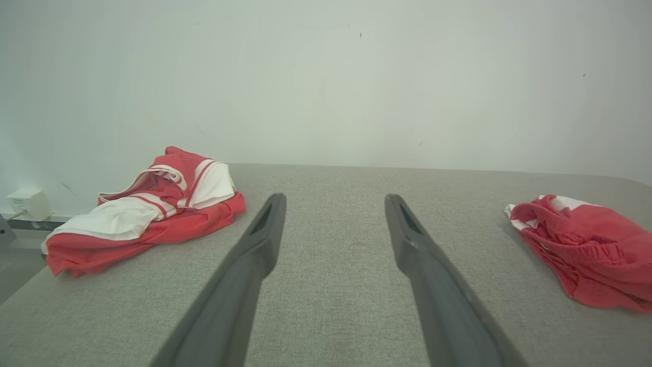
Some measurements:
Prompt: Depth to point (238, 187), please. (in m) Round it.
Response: Around 0.41 meters.

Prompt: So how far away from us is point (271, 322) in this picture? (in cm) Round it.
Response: Point (271, 322) sits about 21 centimeters away.

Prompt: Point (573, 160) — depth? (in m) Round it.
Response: Its depth is about 0.68 meters.

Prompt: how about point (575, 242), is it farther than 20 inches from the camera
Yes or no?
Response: No.

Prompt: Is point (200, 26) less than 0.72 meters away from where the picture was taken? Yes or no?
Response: Yes.

